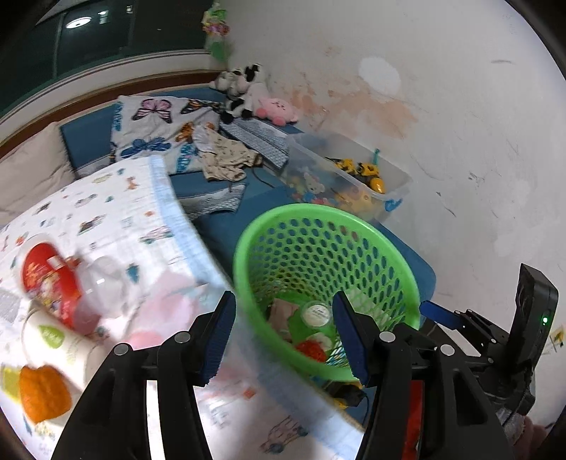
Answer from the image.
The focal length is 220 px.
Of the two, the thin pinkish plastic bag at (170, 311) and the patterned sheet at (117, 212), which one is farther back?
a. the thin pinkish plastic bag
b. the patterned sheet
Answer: b
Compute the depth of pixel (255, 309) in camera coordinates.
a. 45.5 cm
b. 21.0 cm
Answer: b
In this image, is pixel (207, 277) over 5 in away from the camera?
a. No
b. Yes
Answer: b
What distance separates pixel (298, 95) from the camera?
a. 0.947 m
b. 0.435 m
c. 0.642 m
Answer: a
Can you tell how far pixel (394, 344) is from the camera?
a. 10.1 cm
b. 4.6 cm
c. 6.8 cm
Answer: c
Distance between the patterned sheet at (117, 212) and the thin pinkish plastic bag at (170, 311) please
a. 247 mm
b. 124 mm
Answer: a
